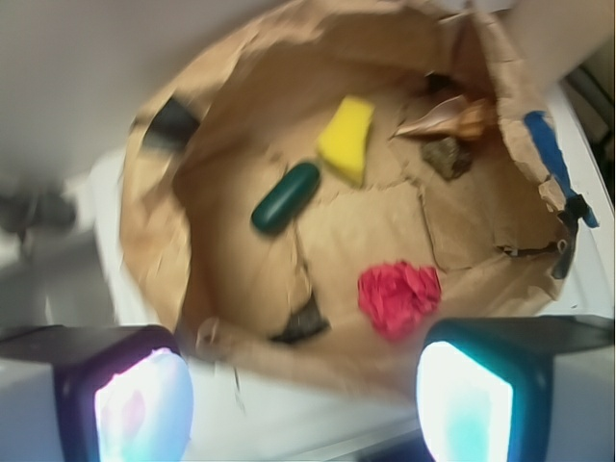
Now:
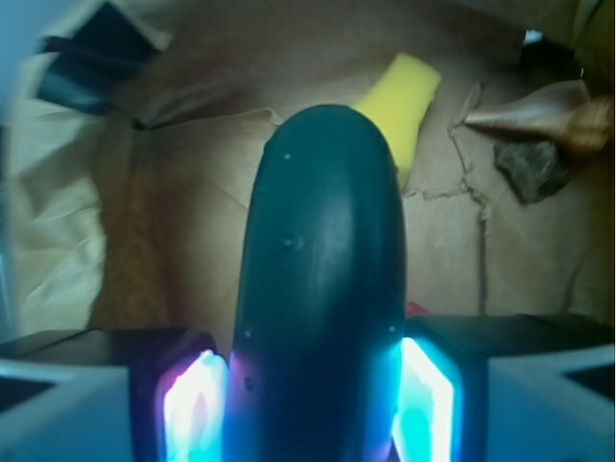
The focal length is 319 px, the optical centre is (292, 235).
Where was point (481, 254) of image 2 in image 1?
[425, 220]
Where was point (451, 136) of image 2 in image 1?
[388, 145]
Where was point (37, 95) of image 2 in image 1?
[140, 155]
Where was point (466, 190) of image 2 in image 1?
[404, 179]
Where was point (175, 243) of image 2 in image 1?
[209, 251]
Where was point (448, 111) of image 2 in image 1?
[384, 128]
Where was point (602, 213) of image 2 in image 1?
[504, 176]
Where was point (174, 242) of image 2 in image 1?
[208, 250]
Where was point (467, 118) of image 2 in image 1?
[397, 131]
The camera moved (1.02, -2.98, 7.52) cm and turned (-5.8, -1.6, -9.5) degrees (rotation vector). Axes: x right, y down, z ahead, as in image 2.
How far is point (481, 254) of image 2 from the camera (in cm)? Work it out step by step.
Same point in image 1: (425, 220)
Lens distortion: small
Without the rotation = (425, 220) rotated by (5.8, 1.6, 9.5) degrees = (440, 211)
Shift in y = 211 - 254 = -43 px
Pixels from centre = 211 - 235 = -24 px
Depth = (focal length × move down - pixels from centre × move ahead) / shift = (319 × (-2.98) - (-24) × 7.52) / (-43) = (-950.62 - (-180.48)) / (-43) = -770.14 / (-43) = 17.9 cm
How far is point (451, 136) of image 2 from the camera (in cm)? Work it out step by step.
Same point in image 1: (388, 145)
Lens distortion: small
Without the rotation = (388, 145) rotated by (5.8, 1.6, 9.5) degrees = (418, 127)
Shift in x = 418 - 451 = -33 px
Pixels from centre = 418 - 292 = 126 px
Depth = (focal length × move right - pixels from centre × move ahead) / shift = (319 × 1.02 - 126 × 7.52) / (-33) = (325.38 - 947.52) / (-33) = -622.14 / (-33) = 18.9 cm
